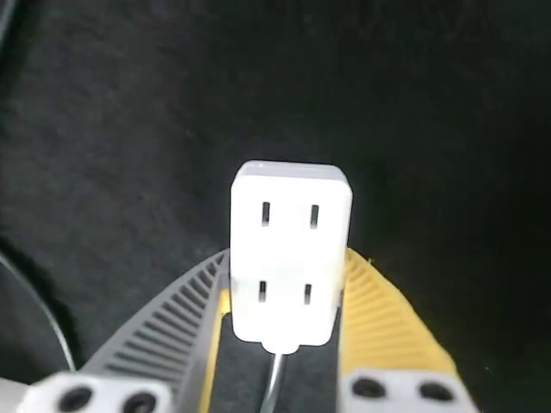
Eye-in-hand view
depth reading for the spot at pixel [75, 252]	5.1 inches.
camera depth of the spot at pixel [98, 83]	4.4 inches.
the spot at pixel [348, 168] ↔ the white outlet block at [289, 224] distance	1.1 inches.
